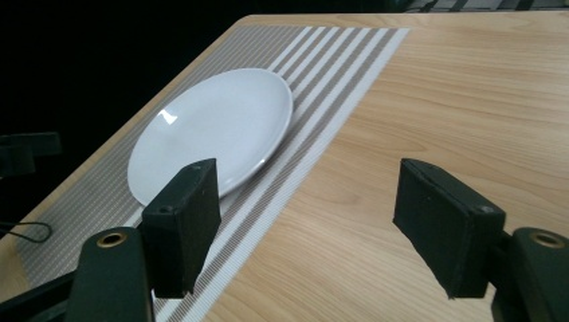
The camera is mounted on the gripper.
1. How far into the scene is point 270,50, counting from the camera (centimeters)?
41.2 cm
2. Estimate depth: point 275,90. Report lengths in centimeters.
33.0 cm
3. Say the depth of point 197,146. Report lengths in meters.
0.334 m
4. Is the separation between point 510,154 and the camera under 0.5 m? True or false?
True
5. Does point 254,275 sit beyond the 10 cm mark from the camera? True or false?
True
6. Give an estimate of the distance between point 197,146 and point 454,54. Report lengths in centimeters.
28.0 cm
